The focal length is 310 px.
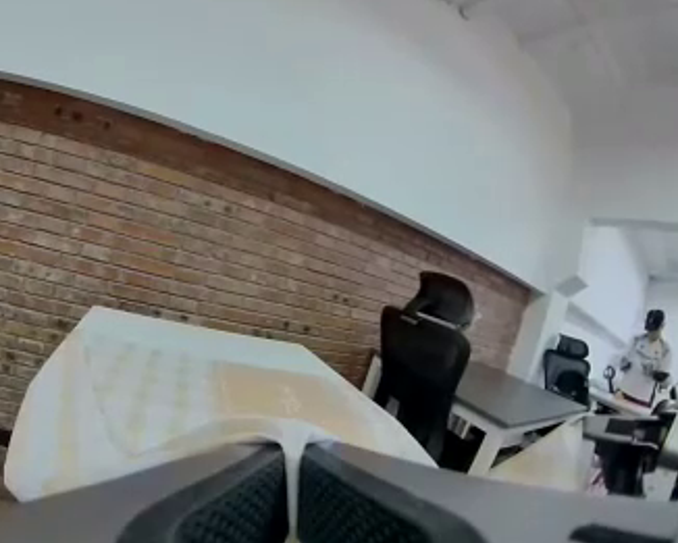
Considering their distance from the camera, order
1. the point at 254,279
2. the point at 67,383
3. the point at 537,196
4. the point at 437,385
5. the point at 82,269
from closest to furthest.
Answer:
the point at 67,383
the point at 82,269
the point at 437,385
the point at 254,279
the point at 537,196

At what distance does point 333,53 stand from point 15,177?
1359 millimetres

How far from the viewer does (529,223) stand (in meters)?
2.205

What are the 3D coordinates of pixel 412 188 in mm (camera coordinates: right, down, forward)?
(367, -409, 1533)

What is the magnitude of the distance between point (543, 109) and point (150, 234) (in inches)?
115.47

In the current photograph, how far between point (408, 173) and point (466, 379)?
3.522ft

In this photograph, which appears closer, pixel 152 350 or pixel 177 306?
pixel 152 350

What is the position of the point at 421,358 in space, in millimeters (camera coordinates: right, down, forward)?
(340, 354, 1257)

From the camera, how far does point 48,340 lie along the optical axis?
2.848ft

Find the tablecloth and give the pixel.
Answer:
(171, 385)

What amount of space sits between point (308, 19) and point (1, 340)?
1.796 m

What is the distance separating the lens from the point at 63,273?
88.6 centimetres

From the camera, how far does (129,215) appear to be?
100.0cm

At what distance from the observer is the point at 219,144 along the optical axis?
1149 millimetres

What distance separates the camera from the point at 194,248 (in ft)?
3.764

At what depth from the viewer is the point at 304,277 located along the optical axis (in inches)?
56.17

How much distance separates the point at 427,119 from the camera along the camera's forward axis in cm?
154.4

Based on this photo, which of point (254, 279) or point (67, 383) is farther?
point (254, 279)
